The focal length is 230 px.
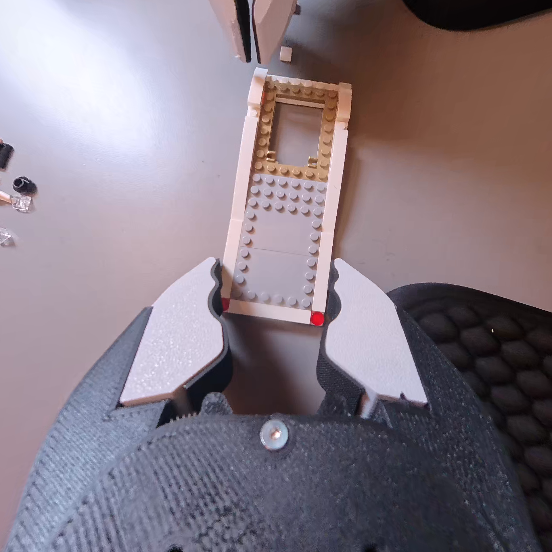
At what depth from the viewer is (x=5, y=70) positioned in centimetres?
15.9

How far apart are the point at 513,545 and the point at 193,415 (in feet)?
0.23

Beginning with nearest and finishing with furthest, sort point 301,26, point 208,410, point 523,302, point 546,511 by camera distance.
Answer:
point 208,410 → point 546,511 → point 523,302 → point 301,26

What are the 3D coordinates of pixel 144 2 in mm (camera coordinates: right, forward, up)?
(-95, 167, 197)

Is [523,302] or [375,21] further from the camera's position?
[375,21]

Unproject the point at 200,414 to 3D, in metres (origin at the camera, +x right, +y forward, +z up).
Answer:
(-0.020, 0.063, -0.037)

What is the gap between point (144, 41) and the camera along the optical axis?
0.16 metres

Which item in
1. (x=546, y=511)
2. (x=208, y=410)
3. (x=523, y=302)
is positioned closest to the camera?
(x=208, y=410)

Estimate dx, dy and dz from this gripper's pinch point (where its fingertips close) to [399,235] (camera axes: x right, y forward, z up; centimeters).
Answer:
(8.0, 0.5, 1.7)

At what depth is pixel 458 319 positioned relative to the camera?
124mm

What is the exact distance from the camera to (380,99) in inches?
6.31

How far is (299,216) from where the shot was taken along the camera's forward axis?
0.478ft

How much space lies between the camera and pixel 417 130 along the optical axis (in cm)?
15.8

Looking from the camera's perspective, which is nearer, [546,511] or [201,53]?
[546,511]

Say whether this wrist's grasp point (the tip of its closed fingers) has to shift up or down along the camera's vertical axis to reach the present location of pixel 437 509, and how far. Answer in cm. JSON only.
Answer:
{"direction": "down", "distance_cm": 5.0}

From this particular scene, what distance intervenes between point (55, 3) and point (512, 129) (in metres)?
0.33

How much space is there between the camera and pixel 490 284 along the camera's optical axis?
5.72 inches

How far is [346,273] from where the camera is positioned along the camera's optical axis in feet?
0.36

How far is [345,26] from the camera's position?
0.547ft

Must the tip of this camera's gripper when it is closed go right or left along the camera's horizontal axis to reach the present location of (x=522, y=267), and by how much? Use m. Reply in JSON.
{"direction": "right", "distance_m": 0.157}

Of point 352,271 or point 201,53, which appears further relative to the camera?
point 201,53

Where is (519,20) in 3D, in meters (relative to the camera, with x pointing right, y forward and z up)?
(0.177, 0.168, 0.185)

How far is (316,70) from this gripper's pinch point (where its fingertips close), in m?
0.14

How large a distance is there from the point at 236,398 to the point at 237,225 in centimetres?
10.4

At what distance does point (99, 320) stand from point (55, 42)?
0.647 ft

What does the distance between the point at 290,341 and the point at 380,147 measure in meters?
0.14

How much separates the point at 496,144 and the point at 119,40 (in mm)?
271
